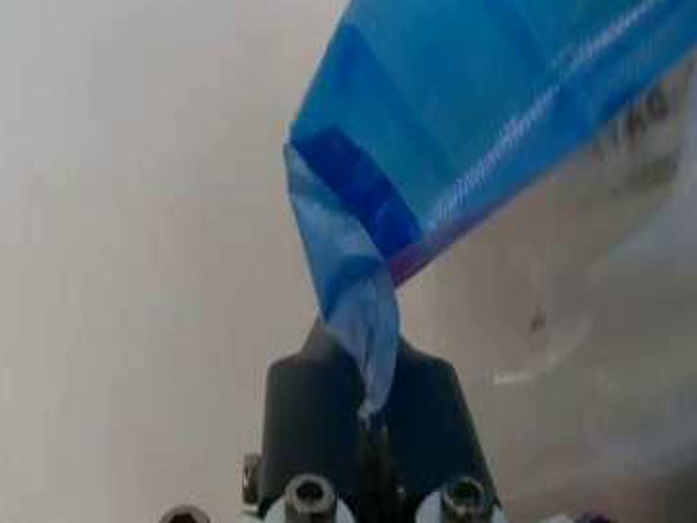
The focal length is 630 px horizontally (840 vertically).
Prompt: Which of these two is further from the camera: the point at (210, 423), the point at (4, 39)?
Response: The point at (210, 423)

Prompt: distance from camera to the point at (49, 479)? Roughly is fine.
Response: 42 cm

Prompt: What is the true 3D distance from the point at (210, 423) to the point at (155, 53)? Roughly is fine.
Response: 19 cm

Prompt: Could you tell me how far apart the point at (202, 33) and the point at (78, 363) really are? Roughly is fine.
Response: 18 cm

